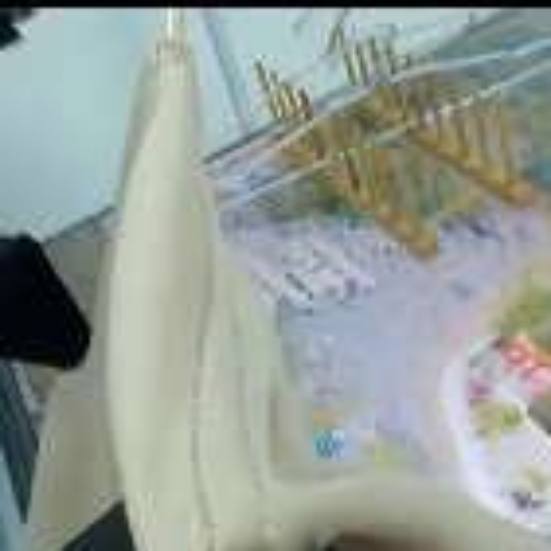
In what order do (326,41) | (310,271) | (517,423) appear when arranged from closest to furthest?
(517,423), (310,271), (326,41)

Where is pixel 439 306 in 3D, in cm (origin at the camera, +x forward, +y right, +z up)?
(80.5, 14.3, -2.8)

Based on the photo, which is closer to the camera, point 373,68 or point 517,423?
point 517,423

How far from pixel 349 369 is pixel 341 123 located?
1.589 feet

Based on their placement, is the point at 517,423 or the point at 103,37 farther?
the point at 103,37

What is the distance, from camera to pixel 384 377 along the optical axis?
0.746 m

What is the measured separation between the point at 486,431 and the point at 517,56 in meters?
0.661

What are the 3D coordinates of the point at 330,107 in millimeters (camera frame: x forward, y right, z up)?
(1213, 69, 217)

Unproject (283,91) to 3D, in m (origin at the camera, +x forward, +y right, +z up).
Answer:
(1.260, 0.009, 0.247)

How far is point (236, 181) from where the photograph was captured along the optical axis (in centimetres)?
113.6

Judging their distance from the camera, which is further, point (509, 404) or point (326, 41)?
point (326, 41)

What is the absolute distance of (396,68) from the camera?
1.248m

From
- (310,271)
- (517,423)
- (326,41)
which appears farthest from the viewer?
(326,41)

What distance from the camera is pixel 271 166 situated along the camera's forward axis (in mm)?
1141

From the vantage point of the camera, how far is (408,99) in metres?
1.168

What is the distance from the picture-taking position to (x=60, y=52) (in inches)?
45.44

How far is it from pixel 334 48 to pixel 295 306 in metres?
0.541

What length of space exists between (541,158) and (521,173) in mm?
32

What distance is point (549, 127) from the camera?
1.014 metres

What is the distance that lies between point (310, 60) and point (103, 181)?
336 mm

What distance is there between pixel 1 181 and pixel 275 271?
1.435 ft

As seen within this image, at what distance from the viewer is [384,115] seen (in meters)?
1.160

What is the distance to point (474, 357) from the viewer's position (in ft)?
2.409
